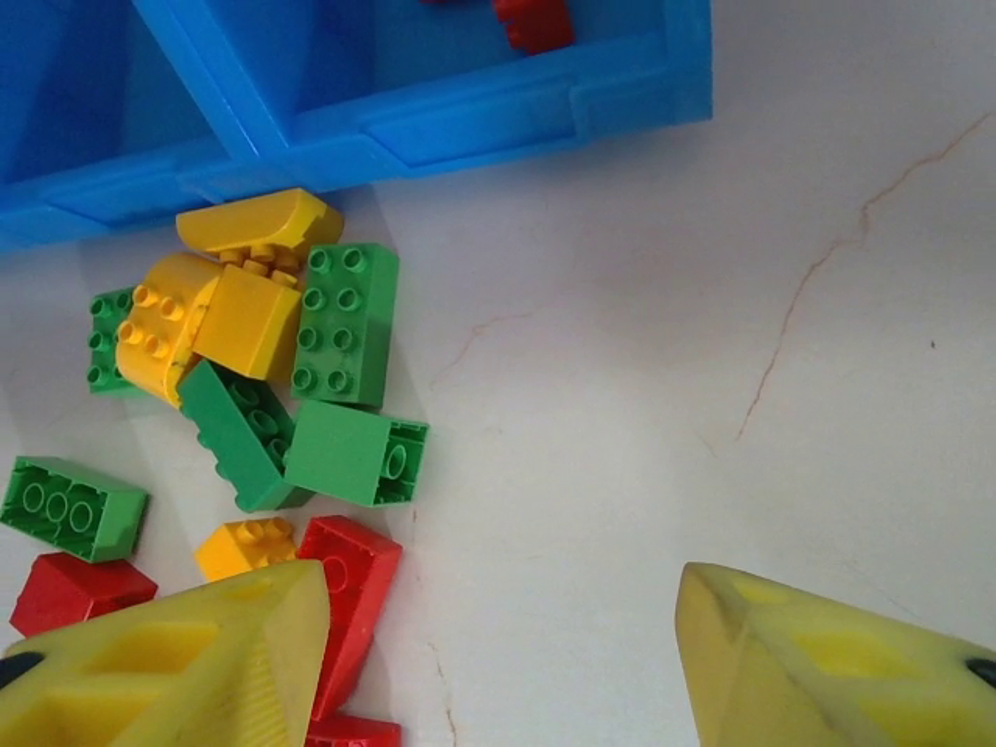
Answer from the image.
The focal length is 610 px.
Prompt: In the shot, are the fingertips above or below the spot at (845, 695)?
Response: In the shot, the fingertips are above the spot at (845, 695).

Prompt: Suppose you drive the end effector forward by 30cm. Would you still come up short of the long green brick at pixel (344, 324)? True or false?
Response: false

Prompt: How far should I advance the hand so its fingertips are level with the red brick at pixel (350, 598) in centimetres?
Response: That'd be 8.8cm.

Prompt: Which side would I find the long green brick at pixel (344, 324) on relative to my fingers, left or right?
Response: Left!

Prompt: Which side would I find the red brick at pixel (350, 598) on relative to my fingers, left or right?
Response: Left, judging by the image.

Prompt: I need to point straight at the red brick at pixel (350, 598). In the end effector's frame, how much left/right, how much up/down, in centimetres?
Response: It's 5.3cm left and 9.6cm down.

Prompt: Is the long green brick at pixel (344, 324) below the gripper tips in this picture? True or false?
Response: False.

